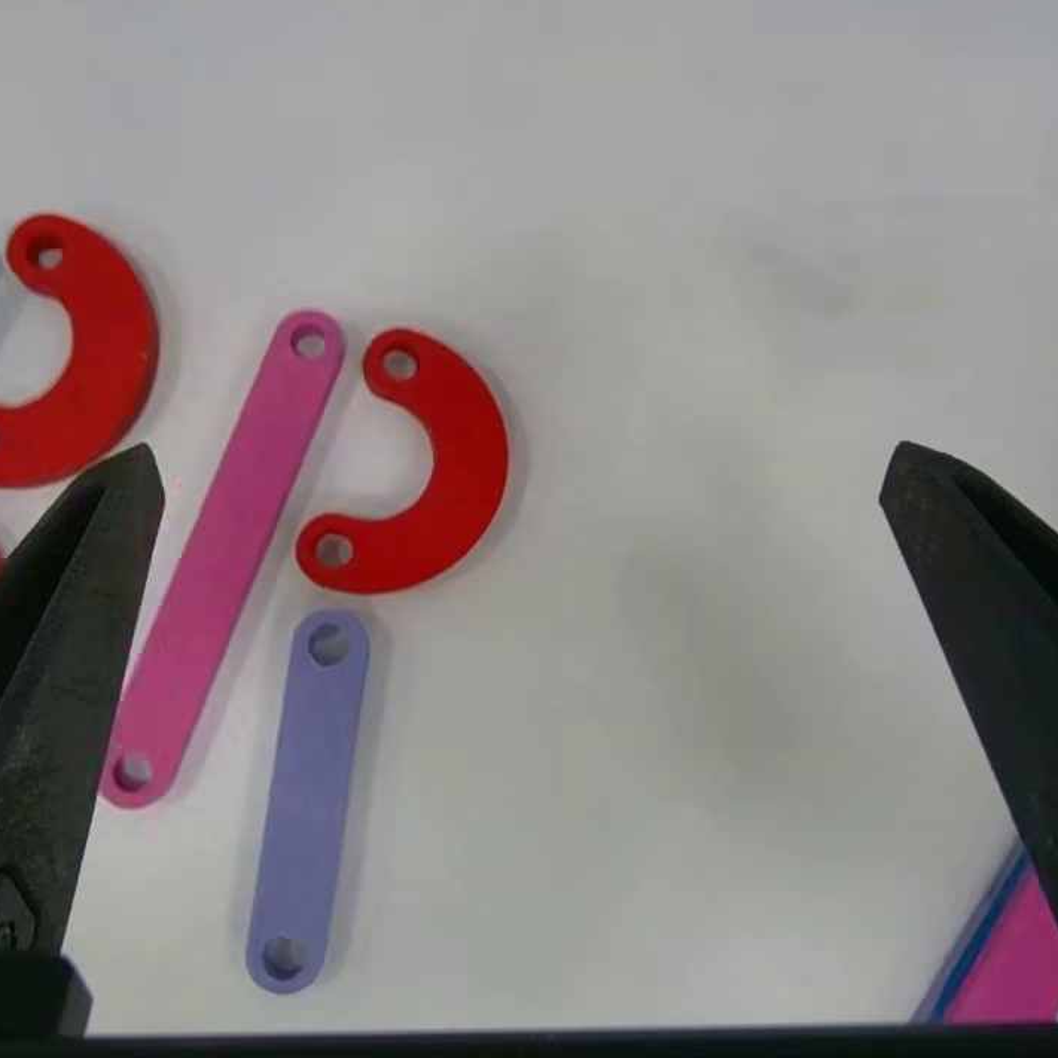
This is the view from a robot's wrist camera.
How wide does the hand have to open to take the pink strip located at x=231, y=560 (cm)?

About 1.9 cm, judging by the image.

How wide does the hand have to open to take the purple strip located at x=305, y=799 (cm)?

About 1.9 cm, judging by the image.

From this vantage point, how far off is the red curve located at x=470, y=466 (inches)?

9.5 in, roughly.

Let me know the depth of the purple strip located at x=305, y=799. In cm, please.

The depth is 22.4 cm.

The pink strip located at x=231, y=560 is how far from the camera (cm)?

About 23.4 cm.

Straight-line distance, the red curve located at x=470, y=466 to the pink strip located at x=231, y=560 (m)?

I'd say 0.063 m.

